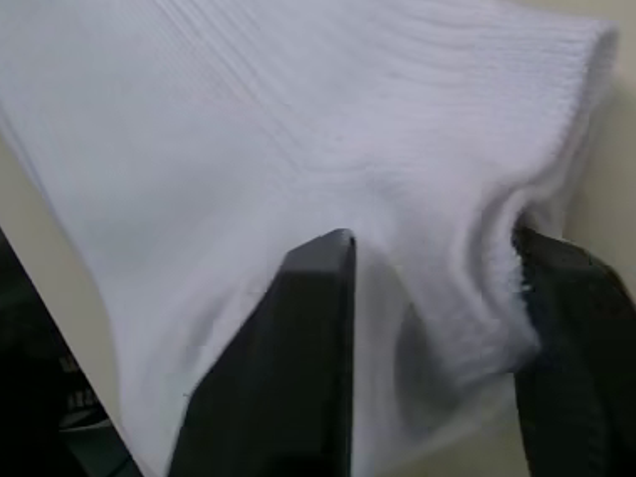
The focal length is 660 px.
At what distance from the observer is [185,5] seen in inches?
5.35

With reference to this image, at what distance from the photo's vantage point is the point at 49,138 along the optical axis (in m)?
0.146

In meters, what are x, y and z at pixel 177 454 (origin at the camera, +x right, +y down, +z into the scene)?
(-0.013, 0.020, 0.063)

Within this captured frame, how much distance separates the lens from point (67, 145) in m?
0.144

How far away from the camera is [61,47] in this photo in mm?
148

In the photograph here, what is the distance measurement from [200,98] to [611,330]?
91 mm

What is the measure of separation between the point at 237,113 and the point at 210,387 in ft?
0.227

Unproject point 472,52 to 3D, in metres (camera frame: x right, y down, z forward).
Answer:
(0.025, -0.030, 0.101)

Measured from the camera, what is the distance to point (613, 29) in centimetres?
9.0

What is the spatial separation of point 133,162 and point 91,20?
0.037m

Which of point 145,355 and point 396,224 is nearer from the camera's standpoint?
point 396,224

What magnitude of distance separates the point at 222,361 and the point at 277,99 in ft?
0.214

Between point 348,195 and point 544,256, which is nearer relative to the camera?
point 544,256

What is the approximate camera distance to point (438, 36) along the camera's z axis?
10.7 centimetres

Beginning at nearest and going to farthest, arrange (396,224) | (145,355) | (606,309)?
(606,309)
(396,224)
(145,355)

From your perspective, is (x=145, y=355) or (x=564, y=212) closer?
(x=564, y=212)

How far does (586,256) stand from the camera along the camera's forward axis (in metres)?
0.075

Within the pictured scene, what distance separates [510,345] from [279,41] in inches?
3.04

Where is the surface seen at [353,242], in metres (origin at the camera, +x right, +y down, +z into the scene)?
(0.004, 0.000, 0.080)

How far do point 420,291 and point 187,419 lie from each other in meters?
0.033

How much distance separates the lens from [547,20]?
0.305 feet

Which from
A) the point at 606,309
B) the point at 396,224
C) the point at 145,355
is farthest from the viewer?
the point at 145,355

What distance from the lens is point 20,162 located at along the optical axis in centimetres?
15.3
